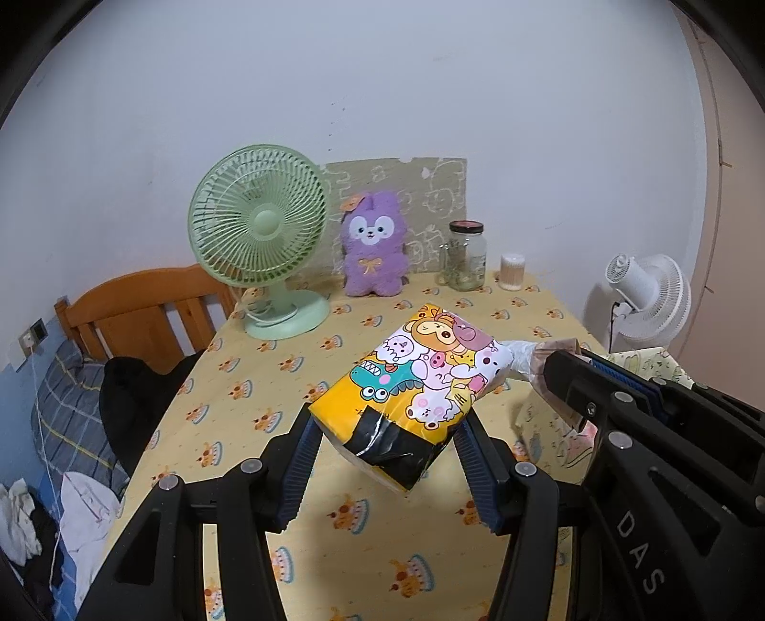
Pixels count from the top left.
Which one is more in the foreground, the purple plush toy at pixel (373, 227) or the yellow cartoon-print tissue pack at pixel (391, 412)? -> The yellow cartoon-print tissue pack
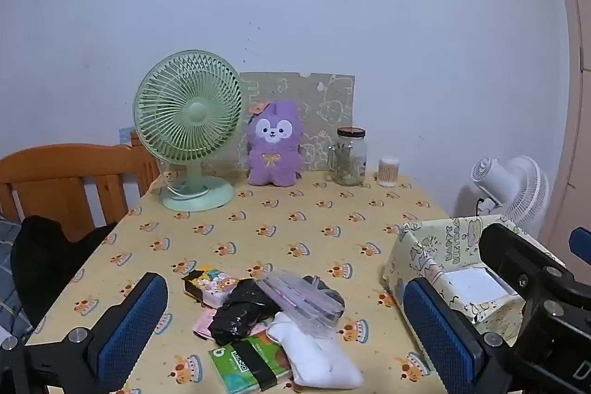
Which one is more in the foreground, the black plastic bag at pixel (246, 305) or the wooden headboard at pixel (47, 176)? -> The black plastic bag
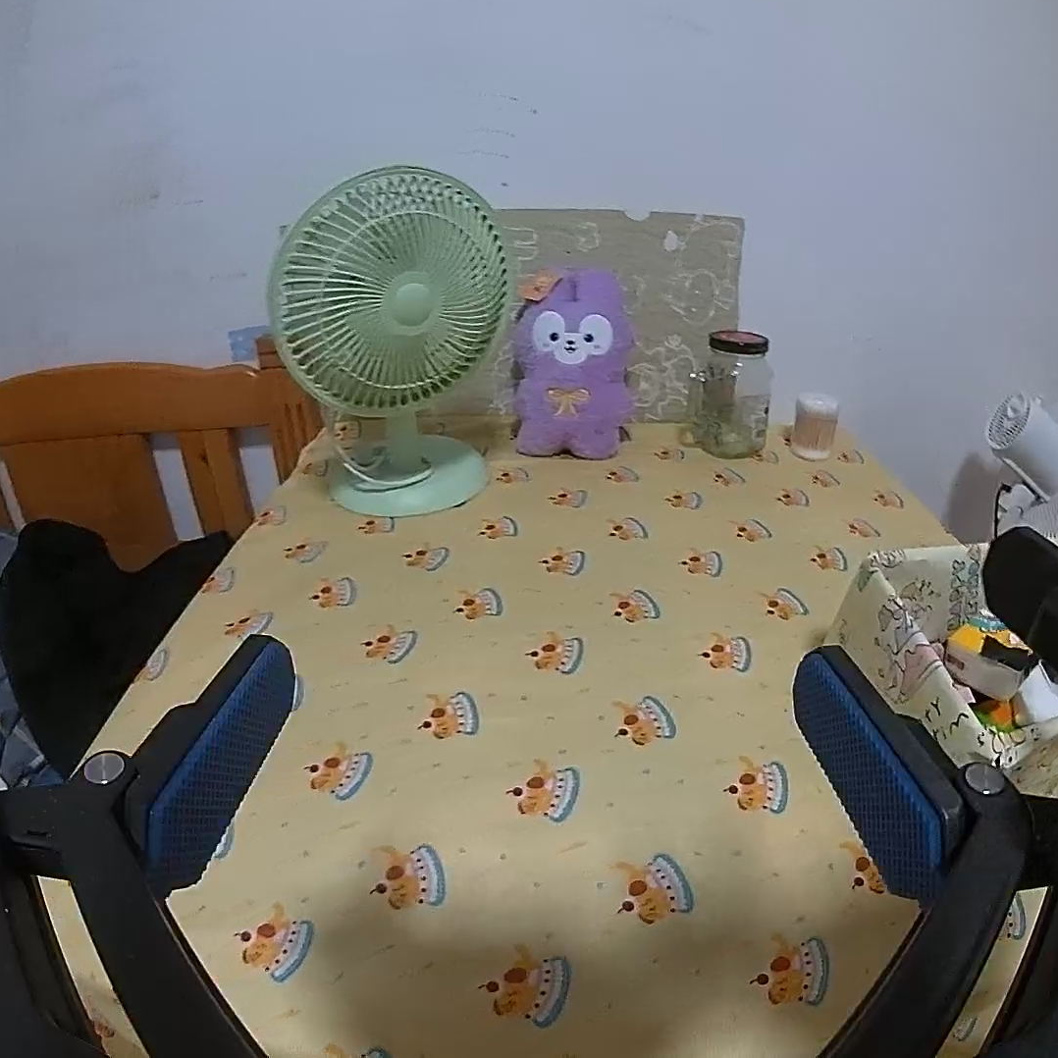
Which one is more in the foreground, the purple plush toy at pixel (573, 338) or the green desk fan at pixel (388, 293)? -> The green desk fan
